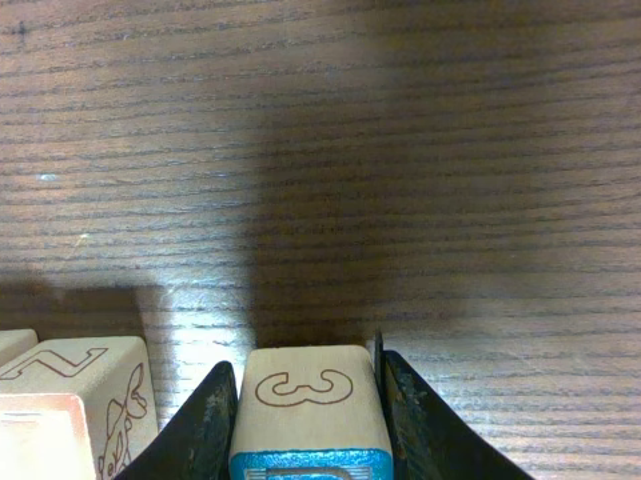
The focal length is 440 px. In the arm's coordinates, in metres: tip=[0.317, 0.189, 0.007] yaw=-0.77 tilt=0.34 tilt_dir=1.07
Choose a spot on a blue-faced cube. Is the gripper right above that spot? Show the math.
Blue-faced cube: pixel (307, 392)
Spot straight below the gripper: (295, 396)
Error right in the image: about 0.004 m
Error up in the image: about 0.005 m
Image right, in the arm's axes = (cos(yaw), sin(yaw)) = (cos(-0.77), sin(-0.77)) = (0.718, -0.696)
Image up, in the arm's axes = (-sin(yaw), cos(yaw)) = (0.696, 0.718)
Move = error right * image right + error up * image up = 0.004 * (0.718, -0.696) + 0.005 * (0.696, 0.718) = (0.006, 0.001) m
New position = tip + move = (0.317, 0.189) + (0.006, 0.001) = (0.323, 0.190) m
Length of the move = sqrt(0.006^2 + 0.001^2) = 0.006 m
Lined up (within 0.02 m)? 0.006 < 0.02, so yes
